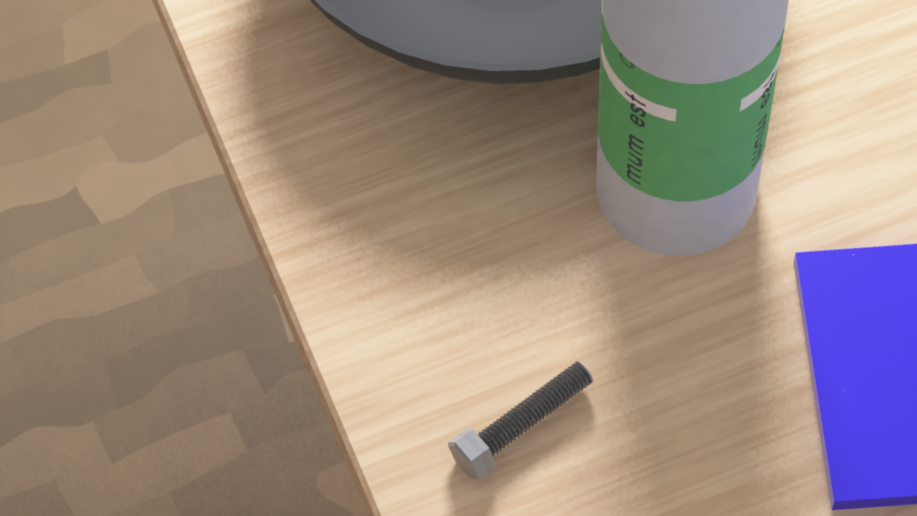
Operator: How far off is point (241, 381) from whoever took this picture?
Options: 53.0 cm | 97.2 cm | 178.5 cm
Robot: 178.5 cm
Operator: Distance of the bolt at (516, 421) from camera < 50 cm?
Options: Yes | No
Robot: No
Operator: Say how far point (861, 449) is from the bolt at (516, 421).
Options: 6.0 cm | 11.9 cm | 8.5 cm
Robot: 11.9 cm
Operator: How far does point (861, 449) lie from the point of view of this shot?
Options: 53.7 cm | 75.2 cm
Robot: 75.2 cm
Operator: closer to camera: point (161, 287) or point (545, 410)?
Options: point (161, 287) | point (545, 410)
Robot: point (545, 410)
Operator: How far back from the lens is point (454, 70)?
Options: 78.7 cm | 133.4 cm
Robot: 78.7 cm
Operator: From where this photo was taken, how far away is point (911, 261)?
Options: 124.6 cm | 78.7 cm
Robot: 78.7 cm
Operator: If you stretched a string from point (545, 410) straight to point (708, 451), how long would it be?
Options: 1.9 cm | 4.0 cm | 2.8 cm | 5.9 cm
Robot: 5.9 cm
